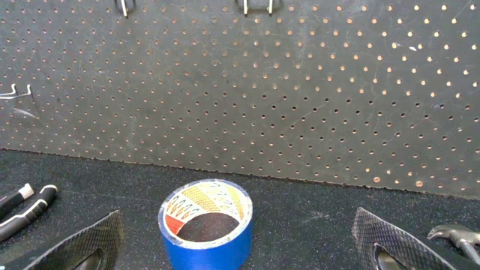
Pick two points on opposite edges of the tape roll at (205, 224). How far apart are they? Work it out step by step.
Real size ≈ 8.6 cm
Opposite edges: (159, 224), (252, 224)
Size in the image = 252 − 159 = 93 px
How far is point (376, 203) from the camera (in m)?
0.305
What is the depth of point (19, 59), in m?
0.361
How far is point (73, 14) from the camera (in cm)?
32.0
